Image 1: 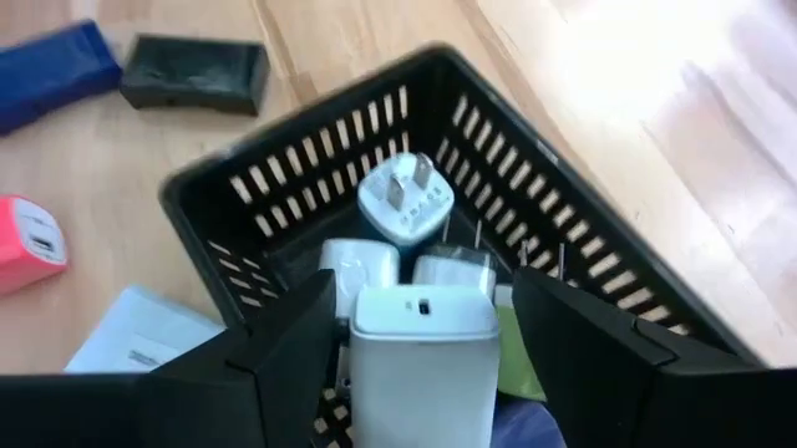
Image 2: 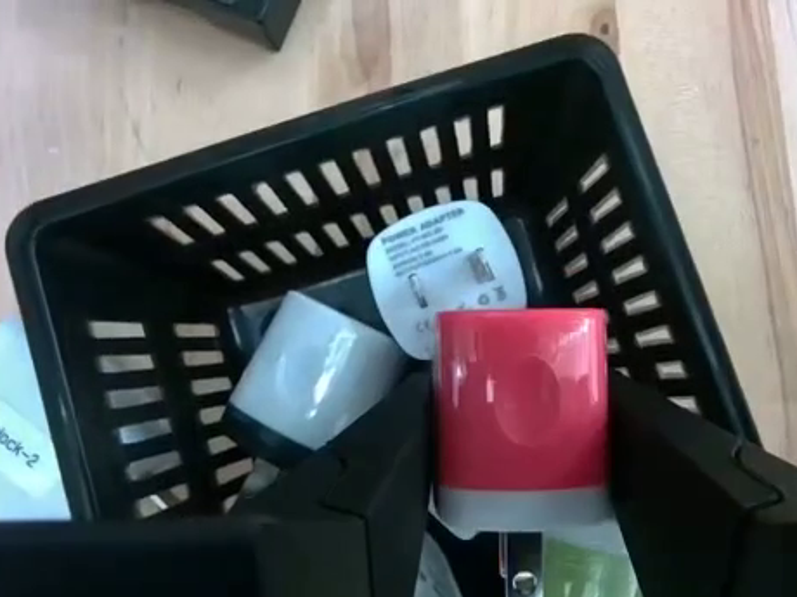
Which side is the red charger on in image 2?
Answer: Right.
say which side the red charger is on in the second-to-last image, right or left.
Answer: Left.
